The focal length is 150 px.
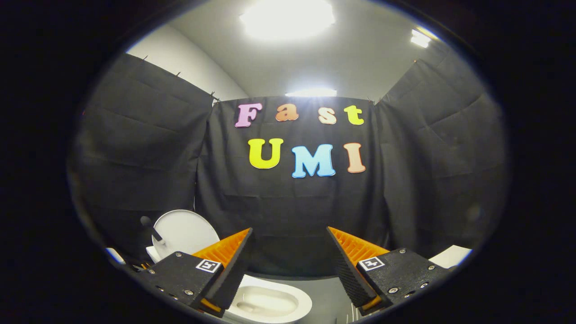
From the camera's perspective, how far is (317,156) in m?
1.171

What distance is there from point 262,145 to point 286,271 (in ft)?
4.045

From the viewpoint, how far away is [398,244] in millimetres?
674

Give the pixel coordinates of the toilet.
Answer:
(270, 303)

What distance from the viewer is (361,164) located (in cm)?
111.8

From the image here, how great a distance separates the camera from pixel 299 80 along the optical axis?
2.266m

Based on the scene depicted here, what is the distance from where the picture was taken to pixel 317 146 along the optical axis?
3.941ft

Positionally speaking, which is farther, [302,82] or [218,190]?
[302,82]

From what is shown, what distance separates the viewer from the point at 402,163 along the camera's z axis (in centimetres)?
87.8

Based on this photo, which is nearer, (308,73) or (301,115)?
(301,115)

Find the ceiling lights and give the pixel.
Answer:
(288, 18)

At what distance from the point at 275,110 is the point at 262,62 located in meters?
1.374

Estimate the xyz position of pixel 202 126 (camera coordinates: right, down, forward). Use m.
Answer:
(-0.924, -0.500, 1.278)

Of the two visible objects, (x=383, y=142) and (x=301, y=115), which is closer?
(x=383, y=142)

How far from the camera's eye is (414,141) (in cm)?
76.7

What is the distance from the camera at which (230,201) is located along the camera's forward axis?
3.557 feet

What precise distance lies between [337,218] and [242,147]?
1034 millimetres

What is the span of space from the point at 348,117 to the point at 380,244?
134.4 centimetres

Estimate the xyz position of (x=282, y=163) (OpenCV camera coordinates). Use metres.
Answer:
(-0.069, -0.046, 1.178)
